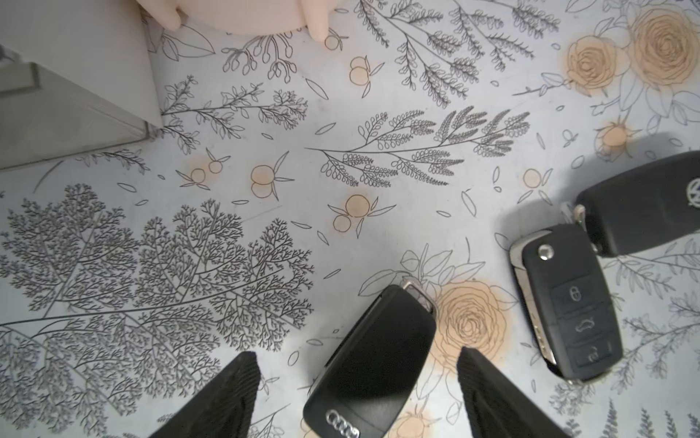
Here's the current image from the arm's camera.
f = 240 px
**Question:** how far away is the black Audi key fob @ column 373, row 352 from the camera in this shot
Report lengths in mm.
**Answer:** 98 millimetres

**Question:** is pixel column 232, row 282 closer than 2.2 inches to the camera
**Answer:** No

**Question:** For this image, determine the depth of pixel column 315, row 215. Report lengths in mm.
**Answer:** 120 millimetres

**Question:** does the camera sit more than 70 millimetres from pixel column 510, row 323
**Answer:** Yes

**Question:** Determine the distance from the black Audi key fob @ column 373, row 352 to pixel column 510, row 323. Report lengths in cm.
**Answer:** 7.5 centimetres

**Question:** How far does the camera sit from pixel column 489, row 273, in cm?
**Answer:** 12.3 centimetres

